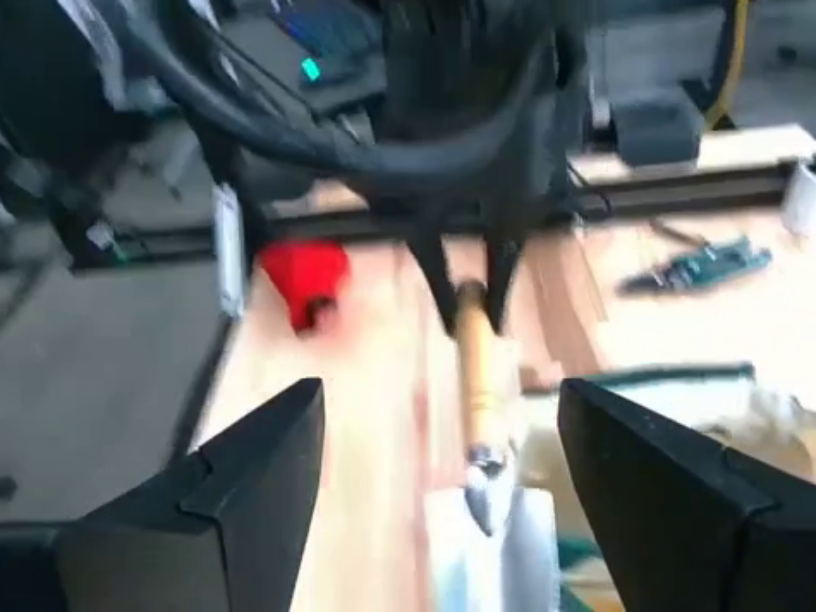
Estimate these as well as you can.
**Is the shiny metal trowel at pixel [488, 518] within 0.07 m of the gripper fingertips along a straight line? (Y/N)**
N

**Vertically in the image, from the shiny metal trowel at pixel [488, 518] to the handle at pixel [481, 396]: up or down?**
Up

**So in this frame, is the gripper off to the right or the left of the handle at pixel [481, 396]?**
Left

